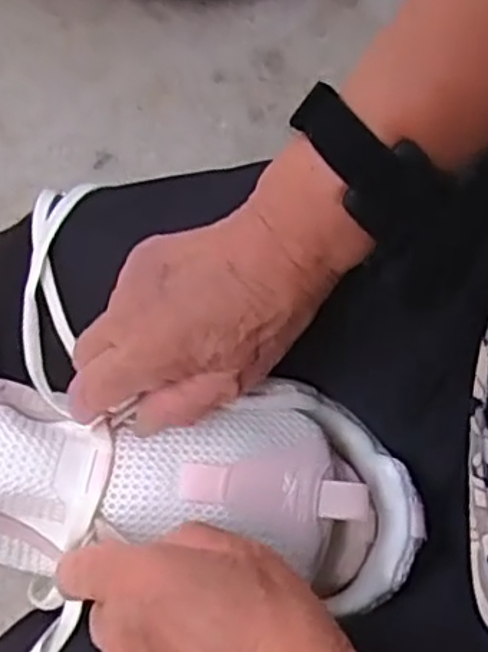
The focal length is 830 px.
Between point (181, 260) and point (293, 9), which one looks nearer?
point (181, 260)

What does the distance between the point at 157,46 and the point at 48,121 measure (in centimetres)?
13.7

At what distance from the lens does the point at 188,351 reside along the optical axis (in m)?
0.326

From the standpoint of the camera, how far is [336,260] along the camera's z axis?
1.066ft

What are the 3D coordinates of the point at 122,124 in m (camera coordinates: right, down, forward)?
(-0.123, -0.206, 0.833)

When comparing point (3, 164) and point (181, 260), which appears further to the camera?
point (3, 164)

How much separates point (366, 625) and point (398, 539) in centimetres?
4.0

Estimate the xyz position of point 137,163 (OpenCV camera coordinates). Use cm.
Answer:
(-10.7, -16.4, 82.2)

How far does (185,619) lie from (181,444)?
0.301ft

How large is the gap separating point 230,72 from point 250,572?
25.60 inches

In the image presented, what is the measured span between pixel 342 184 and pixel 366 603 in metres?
0.193

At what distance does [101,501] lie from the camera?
1.200 ft

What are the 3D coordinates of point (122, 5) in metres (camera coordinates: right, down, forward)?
(-0.130, -0.343, 0.861)

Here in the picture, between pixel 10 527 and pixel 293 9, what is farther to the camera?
pixel 293 9

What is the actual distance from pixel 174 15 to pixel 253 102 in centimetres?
13.7

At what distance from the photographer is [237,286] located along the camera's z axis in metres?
0.325

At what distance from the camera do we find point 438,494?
1.338 ft

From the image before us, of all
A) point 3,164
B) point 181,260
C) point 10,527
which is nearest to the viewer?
point 181,260

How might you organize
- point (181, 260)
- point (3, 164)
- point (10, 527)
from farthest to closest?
point (3, 164)
point (10, 527)
point (181, 260)

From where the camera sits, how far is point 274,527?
36.1 centimetres

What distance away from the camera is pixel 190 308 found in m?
0.324

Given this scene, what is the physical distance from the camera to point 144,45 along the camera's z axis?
85.1 centimetres

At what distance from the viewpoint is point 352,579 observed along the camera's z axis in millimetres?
396
